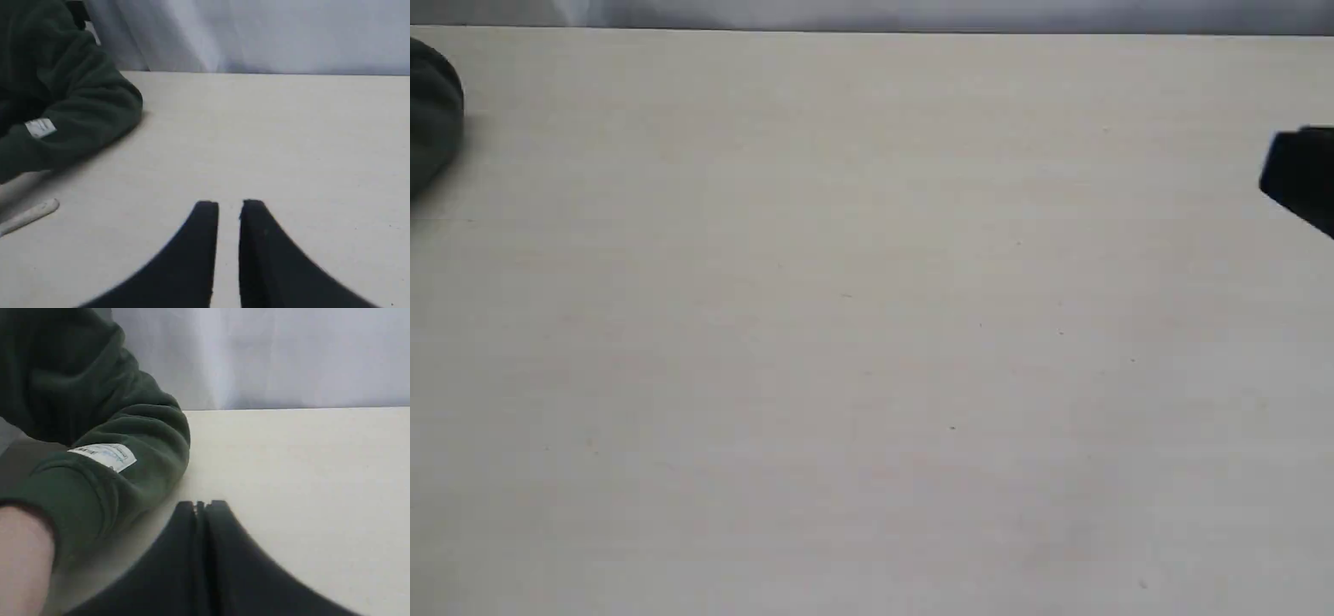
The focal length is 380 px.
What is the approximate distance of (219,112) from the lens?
0.71 metres

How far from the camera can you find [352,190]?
0.48 meters

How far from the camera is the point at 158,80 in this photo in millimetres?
894

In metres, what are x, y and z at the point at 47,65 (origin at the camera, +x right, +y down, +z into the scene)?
(-0.284, -0.159, 0.701)

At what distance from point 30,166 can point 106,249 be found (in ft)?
0.66

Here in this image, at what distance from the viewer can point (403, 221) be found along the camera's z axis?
0.43 metres

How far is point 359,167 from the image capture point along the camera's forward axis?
20.13 inches

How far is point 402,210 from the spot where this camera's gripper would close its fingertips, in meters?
0.39

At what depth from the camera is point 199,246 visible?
0.285 ft

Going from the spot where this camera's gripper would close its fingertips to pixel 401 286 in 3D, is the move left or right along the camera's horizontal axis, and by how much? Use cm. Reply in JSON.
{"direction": "right", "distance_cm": 18.8}

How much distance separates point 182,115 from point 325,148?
11.68 inches

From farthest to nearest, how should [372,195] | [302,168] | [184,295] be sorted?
[302,168] > [372,195] > [184,295]

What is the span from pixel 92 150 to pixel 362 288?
0.49 metres

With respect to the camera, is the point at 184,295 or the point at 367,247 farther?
the point at 367,247

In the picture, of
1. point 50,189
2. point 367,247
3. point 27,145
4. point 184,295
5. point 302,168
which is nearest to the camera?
point 184,295

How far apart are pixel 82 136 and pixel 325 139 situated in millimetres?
403

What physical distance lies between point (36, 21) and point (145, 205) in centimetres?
37.0

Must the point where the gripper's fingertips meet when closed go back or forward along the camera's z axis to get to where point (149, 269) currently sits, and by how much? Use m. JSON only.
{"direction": "back", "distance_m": 0.044}

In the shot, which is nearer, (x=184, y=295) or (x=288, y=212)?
(x=184, y=295)

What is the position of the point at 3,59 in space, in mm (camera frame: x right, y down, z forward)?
(-355, -167, 690)

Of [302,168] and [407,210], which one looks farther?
[302,168]

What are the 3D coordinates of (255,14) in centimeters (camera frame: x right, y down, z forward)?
(9.6, -26.1, 70.8)

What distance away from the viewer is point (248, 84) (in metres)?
0.76

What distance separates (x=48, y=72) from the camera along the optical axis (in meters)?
0.69

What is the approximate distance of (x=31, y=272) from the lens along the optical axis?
1.809ft

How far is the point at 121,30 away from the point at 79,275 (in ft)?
1.92

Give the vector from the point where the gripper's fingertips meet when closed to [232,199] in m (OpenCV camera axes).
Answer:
(0.031, 0.041, 0.417)
